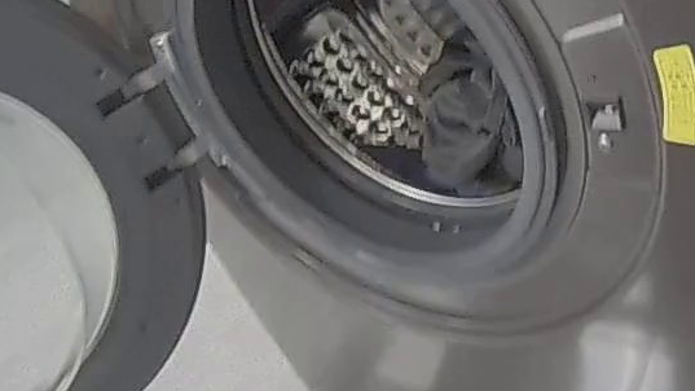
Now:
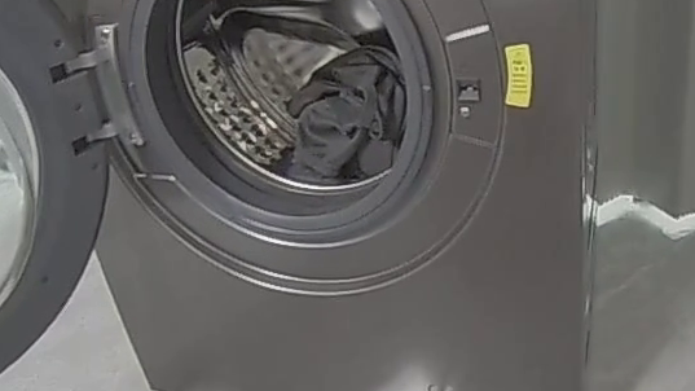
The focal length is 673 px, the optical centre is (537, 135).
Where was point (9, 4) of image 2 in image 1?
[28, 40]
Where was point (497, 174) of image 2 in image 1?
[662, 214]
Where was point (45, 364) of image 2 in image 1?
[217, 349]
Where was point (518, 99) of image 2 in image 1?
[680, 130]
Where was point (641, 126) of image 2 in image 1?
out of view
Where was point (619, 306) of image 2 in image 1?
out of view
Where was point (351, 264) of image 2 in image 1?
[484, 312]
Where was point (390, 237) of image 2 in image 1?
[526, 288]
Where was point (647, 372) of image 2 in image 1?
out of view
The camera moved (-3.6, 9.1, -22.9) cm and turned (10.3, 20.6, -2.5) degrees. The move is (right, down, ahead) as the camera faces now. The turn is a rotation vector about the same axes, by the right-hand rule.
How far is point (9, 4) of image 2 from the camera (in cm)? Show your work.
Match in image 1: (28, 40)
Lens distortion: too large to triangulate
Depth by eye ≈ 50.5 cm
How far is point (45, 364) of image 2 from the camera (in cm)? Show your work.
Match in image 1: (217, 349)
Lens distortion: too large to triangulate
Depth by eye ≈ 87.8 cm
